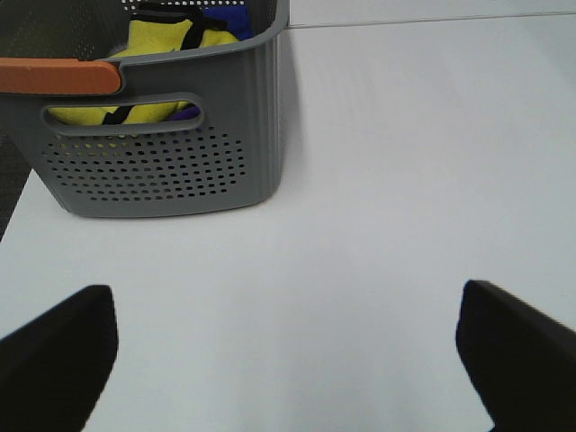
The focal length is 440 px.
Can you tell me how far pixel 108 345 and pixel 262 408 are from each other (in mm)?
240

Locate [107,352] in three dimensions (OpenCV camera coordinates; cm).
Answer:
(-4.6, 4.0, 11.5)

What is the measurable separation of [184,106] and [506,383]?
0.34m

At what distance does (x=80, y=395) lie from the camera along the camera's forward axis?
0.10m

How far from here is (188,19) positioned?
1.650 ft

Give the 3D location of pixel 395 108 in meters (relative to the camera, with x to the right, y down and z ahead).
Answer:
(0.129, -0.104, 0.527)

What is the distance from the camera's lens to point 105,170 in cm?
37.4

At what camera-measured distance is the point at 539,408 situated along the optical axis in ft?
0.29

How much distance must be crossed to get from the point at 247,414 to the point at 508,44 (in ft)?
1.84

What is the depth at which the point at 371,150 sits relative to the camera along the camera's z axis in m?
0.48

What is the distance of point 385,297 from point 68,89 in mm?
285

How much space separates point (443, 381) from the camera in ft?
1.09

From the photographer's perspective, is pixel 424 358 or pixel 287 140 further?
pixel 287 140

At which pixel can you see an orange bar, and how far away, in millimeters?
(58,76), 286 millimeters

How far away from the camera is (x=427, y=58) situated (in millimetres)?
586

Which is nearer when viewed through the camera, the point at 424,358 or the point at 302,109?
the point at 424,358

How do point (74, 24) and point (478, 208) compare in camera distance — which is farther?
point (74, 24)

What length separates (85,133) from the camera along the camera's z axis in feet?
1.10
